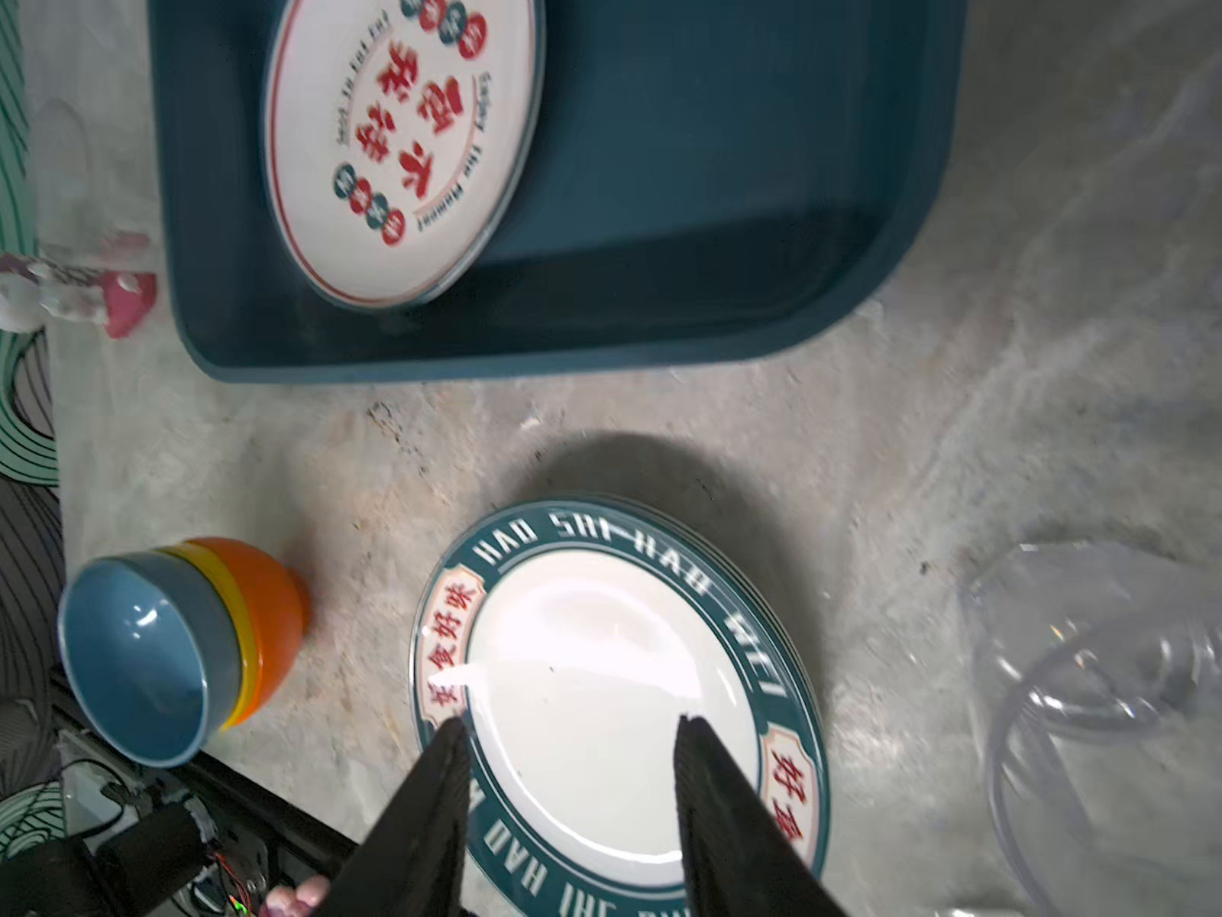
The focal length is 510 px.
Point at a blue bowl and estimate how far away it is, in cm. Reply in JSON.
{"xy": [149, 641], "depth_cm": 33.0}
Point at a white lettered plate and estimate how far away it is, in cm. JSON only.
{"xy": [592, 628], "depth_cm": 25.1}
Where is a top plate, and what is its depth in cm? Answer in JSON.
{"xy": [404, 87], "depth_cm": 26.7}
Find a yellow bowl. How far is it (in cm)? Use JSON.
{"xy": [189, 552], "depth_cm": 30.3}
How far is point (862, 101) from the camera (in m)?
0.183
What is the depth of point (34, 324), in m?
0.398
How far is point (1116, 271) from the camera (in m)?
0.163
